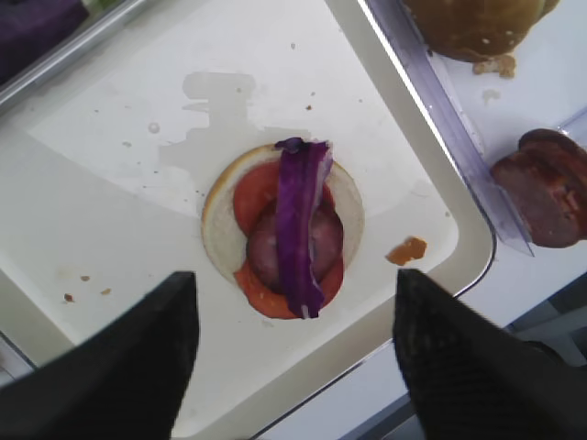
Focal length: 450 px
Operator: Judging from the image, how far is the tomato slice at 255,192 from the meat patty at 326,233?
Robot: roughly 4.4 centimeters
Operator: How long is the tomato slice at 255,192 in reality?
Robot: Somewhere around 3.9 centimeters.
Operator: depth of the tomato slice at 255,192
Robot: It's roughly 23.8 centimeters from the lens.
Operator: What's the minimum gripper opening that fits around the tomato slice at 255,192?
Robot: 2.0 centimeters wide.
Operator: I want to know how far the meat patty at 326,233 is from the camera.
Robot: 23.0 centimeters.
